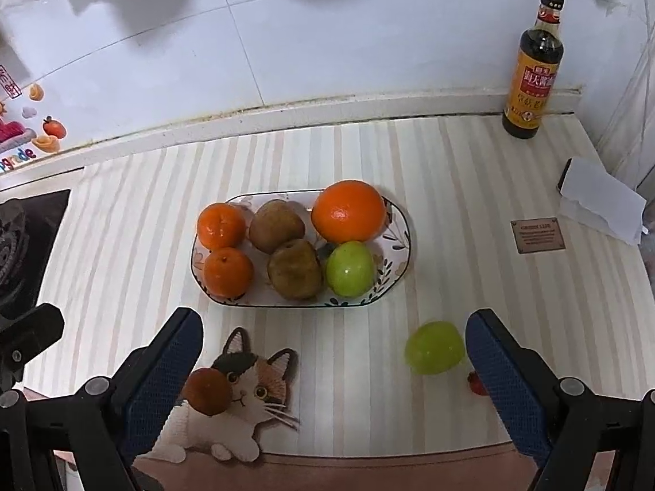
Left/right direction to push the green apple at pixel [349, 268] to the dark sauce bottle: right.
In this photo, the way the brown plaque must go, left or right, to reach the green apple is left.
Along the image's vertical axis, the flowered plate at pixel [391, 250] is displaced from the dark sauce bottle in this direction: down.
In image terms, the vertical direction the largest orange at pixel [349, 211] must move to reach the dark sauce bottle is up.
